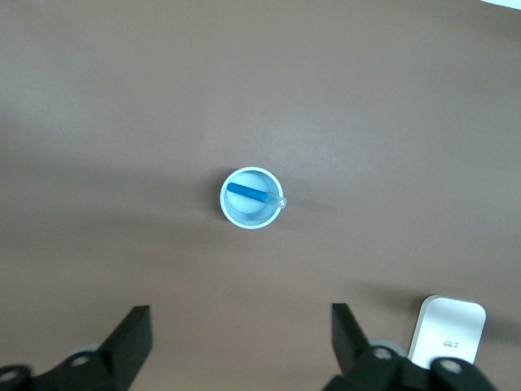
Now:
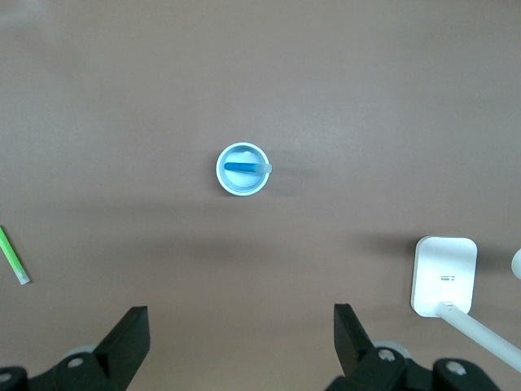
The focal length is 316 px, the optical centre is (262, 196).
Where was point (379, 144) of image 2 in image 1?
[402, 188]
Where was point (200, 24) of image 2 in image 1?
[225, 18]
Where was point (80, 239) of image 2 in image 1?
[42, 244]
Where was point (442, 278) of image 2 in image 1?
[445, 343]
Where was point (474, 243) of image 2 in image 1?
[483, 310]
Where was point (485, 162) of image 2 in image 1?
[508, 225]
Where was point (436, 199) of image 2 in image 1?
[452, 257]
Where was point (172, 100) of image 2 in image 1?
[179, 100]
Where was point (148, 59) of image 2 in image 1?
[158, 48]
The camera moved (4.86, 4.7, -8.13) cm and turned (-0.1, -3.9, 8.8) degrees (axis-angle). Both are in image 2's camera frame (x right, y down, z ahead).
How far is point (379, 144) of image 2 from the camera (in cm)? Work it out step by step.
Same point in image 1: (402, 188)
Lens distortion: small
Without the rotation = (402, 188) rotated by (0.1, 3.9, -8.8) degrees = (425, 163)
Disparity in x = 425 - 379 = 46 px
Pixels from centre = 425 - 262 = 163 px
Depth = (focal length × move right - pixels from centre × move ahead) / disparity = (316 × 4.86 - 163 × (-8.13)) / 46 = (1535.76 - (-1325.19)) / 46 = 2860.95 / 46 = 62.2 cm
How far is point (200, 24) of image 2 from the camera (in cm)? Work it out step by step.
Same point in image 1: (225, 18)
Lens distortion: small
Without the rotation = (225, 18) rotated by (0.1, 3.9, -8.8) degrees = (220, 25)
Disparity in x = 220 - 200 = 20 px
Pixels from centre = 220 - 262 = -42 px
Depth = (focal length × move right - pixels from centre × move ahead) / disparity = (316 × 4.86 - (-42) × (-8.13)) / 20 = (1535.76 - 341.46) / 20 = 1194.3 / 20 = 59.7 cm
